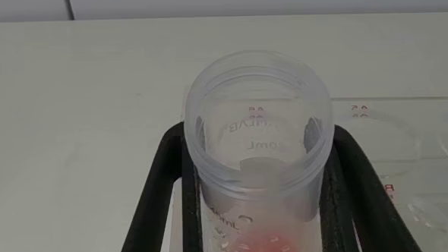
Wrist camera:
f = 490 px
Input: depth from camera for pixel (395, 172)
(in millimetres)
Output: ~249 millimetres
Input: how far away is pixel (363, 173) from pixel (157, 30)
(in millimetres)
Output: ~272 millimetres
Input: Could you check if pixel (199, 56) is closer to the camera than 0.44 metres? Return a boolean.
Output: true
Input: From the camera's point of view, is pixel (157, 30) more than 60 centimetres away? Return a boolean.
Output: false
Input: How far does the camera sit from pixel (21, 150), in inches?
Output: ~10.6 inches
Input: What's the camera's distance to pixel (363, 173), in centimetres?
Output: ~10.3 centimetres
